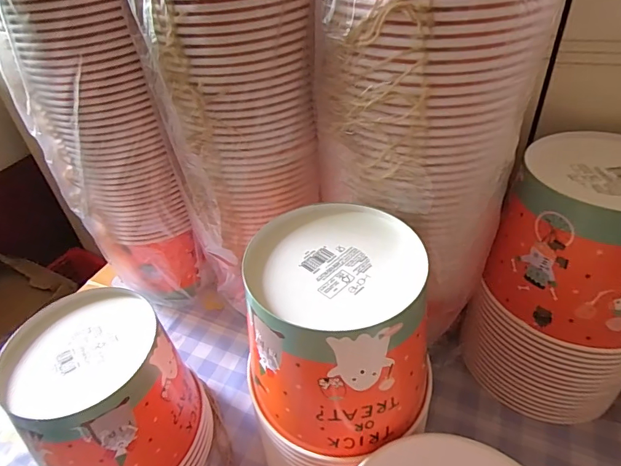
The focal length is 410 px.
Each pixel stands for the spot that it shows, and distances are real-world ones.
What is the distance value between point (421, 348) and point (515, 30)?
0.718ft

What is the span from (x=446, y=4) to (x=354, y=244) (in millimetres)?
172

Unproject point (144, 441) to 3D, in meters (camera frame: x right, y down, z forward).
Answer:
(-0.143, 0.177, 0.354)

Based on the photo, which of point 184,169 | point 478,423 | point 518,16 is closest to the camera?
point 518,16

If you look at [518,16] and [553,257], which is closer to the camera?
[518,16]

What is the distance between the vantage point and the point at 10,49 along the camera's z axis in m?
0.37

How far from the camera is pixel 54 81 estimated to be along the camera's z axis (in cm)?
39.8

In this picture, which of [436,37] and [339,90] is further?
[339,90]

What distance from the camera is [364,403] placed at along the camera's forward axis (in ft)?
0.96

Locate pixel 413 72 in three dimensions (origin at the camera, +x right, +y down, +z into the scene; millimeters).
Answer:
(68, -108, 277)

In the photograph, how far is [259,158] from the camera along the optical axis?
0.37m

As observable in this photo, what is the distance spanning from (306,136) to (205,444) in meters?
0.34

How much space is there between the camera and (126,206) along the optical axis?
487 millimetres

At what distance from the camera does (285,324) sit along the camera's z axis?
268 mm

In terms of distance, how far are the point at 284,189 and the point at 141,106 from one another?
174 millimetres

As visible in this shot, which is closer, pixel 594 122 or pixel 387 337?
pixel 387 337

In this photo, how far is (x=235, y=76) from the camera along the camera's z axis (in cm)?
33.1

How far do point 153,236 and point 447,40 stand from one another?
400 mm

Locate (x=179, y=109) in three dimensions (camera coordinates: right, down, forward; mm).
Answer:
(-119, -111, 362)

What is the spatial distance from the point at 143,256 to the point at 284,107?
0.31m

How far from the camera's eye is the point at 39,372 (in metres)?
0.34

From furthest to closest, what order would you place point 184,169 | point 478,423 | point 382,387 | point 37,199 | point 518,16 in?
point 37,199
point 478,423
point 184,169
point 382,387
point 518,16

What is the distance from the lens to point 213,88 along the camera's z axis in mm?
342
